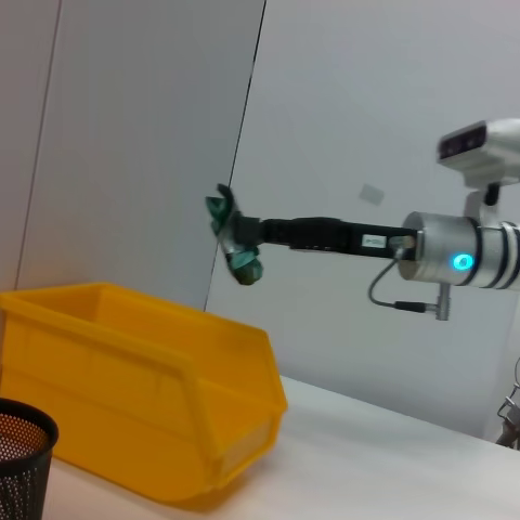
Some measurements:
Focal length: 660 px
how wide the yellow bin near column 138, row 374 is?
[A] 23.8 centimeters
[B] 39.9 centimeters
[A] 23.8 centimeters
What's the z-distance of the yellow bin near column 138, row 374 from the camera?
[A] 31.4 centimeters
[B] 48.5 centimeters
[B] 48.5 centimeters
